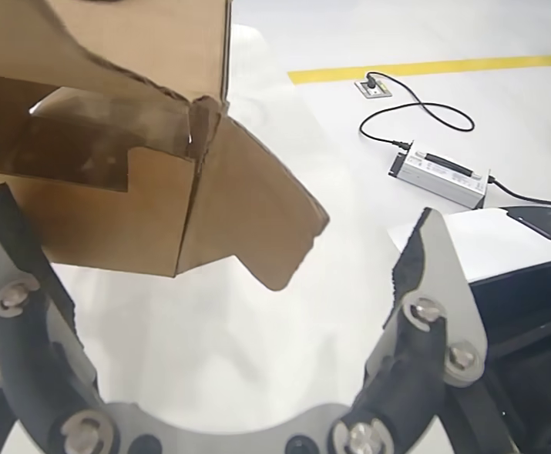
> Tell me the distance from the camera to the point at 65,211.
The image puts the point at 65,211 at a depth of 103 mm.
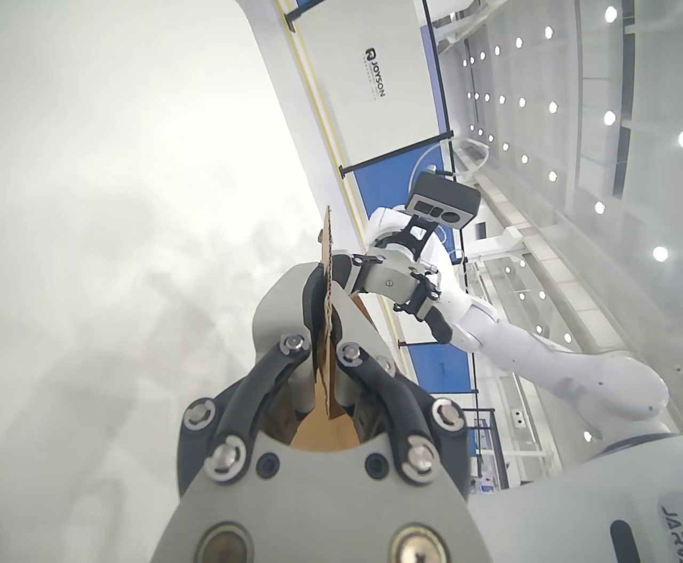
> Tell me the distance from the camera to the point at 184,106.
The image puts the point at 184,106 at a depth of 277 mm.
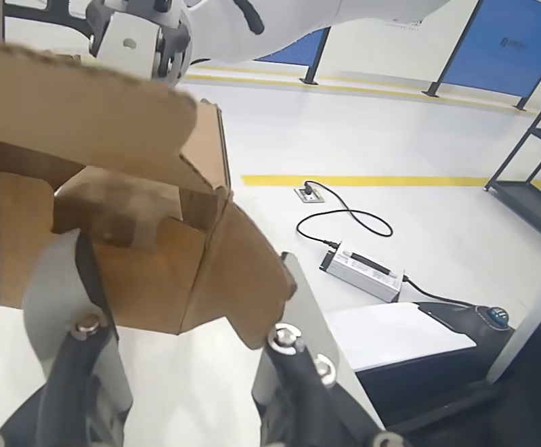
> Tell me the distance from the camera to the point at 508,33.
The image puts the point at 508,33 at a depth of 3596 mm.
